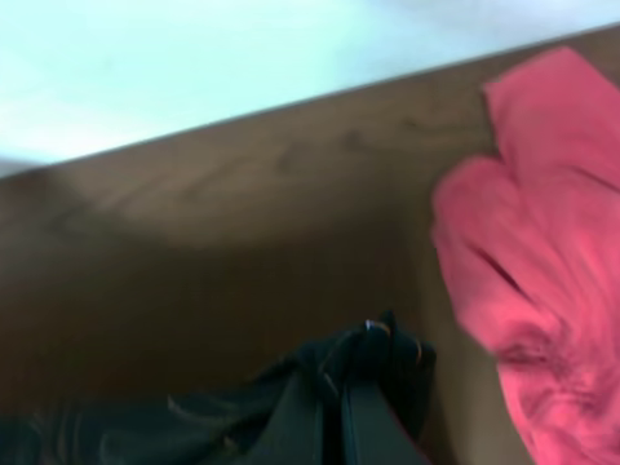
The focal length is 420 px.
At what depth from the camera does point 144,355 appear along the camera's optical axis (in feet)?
1.66

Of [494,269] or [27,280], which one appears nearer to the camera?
[494,269]

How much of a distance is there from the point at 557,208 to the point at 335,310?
257mm

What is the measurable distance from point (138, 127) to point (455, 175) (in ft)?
1.37

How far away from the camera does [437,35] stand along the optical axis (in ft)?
1.58

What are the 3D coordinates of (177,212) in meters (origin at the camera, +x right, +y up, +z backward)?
(-0.173, 0.026, -0.560)

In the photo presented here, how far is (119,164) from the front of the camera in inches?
24.00

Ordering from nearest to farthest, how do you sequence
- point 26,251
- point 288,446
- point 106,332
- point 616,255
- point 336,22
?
point 288,446 < point 616,255 < point 336,22 < point 106,332 < point 26,251

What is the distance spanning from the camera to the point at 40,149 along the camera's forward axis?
597 millimetres

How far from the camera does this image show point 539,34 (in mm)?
496

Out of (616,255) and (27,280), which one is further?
(27,280)

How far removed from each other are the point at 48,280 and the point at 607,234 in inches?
26.37

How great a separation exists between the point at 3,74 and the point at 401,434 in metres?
0.57

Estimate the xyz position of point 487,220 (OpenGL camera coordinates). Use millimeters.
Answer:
(191, 13, -440)

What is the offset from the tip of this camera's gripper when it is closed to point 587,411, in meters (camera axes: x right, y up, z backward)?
(0.242, -0.124, -0.263)

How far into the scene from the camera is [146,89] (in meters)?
0.51

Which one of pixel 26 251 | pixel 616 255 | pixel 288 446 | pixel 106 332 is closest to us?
pixel 288 446

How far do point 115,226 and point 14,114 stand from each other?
17.7 cm

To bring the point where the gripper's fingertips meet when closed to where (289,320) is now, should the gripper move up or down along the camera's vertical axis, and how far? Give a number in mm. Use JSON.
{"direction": "down", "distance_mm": 66}

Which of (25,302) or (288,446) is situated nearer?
(288,446)

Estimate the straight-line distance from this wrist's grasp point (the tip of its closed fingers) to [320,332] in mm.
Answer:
379

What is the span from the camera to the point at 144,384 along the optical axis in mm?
494

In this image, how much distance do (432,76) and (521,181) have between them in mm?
188

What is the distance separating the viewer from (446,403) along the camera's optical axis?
0.41 meters

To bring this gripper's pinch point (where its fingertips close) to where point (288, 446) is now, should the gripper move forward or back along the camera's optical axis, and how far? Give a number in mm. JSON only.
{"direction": "back", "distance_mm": 33}

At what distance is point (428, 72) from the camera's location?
0.54m

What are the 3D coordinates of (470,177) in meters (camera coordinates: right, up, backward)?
(0.182, 0.062, -0.463)
